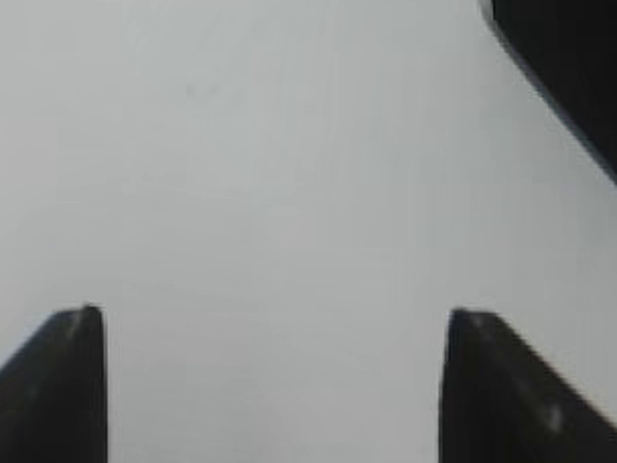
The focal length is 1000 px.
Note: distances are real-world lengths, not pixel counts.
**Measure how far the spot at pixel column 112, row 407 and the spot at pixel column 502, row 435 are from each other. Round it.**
0.26m

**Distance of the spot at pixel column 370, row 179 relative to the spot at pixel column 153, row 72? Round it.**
0.11m

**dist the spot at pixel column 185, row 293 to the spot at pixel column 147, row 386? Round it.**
0.04m

